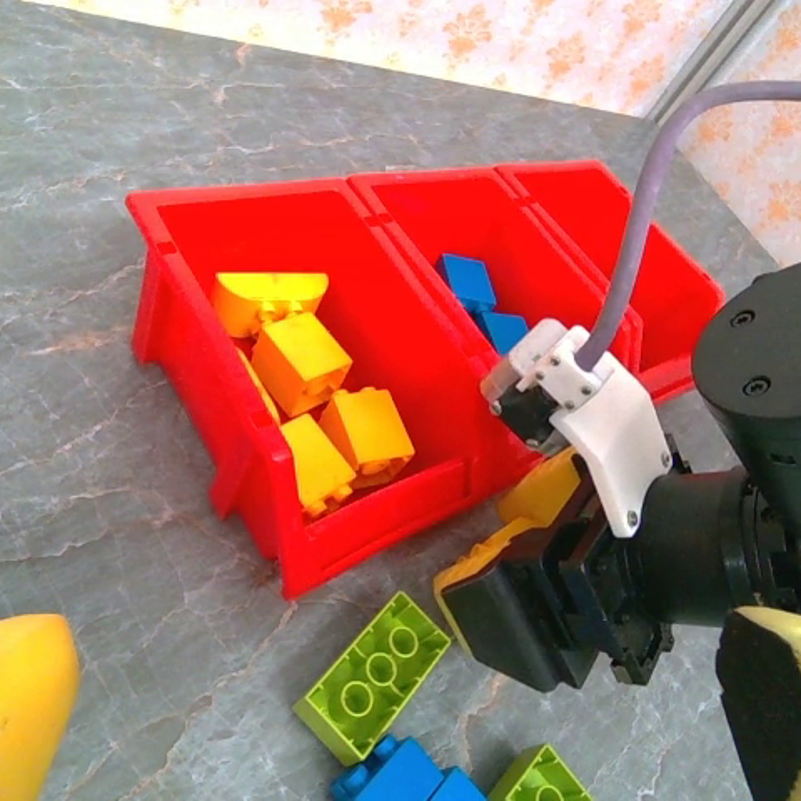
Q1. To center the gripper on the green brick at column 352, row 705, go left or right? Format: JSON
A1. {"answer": "left"}

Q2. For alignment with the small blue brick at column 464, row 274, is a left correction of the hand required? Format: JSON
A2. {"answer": false}

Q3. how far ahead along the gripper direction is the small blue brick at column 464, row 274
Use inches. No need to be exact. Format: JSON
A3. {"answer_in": 14}

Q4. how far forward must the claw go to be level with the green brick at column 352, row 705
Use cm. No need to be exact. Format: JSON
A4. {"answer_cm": 11}

